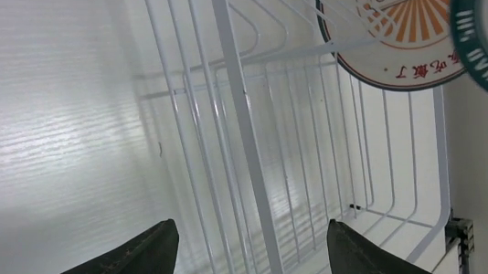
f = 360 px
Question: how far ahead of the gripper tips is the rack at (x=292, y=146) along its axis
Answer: Looks like 8.0 inches.

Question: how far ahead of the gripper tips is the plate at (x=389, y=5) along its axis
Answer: Looks like 11.7 inches.

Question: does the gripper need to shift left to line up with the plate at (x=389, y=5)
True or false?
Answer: False

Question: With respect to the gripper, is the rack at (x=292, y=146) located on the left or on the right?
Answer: Right, judging by the image.

